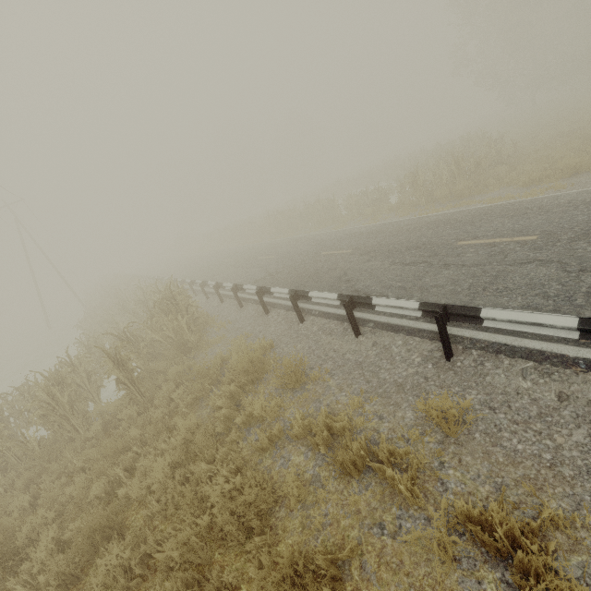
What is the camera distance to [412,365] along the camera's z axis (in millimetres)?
5031

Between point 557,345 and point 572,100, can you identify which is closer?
point 557,345

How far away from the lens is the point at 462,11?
94.3ft

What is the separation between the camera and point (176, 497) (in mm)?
4078

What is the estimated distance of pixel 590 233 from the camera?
5965 mm

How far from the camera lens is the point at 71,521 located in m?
5.17

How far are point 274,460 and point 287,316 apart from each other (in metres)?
4.83

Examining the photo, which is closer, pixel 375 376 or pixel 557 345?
pixel 557 345

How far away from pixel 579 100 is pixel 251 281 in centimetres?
3095

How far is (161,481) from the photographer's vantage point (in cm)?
480

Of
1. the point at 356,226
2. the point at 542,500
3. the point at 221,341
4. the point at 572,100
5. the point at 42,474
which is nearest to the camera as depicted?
the point at 542,500

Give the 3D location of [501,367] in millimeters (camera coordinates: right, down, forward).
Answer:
(2963, 1027, 4242)

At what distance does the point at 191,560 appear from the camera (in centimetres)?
348

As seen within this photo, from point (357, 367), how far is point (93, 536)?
4.63 meters

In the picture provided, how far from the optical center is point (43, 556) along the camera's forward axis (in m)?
4.11

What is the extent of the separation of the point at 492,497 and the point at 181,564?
349 cm

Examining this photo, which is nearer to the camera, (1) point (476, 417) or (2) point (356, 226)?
(1) point (476, 417)

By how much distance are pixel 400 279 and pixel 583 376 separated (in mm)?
4306

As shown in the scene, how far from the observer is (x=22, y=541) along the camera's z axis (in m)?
4.58

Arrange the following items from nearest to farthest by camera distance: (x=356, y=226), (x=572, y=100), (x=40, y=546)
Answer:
(x=40, y=546) < (x=356, y=226) < (x=572, y=100)
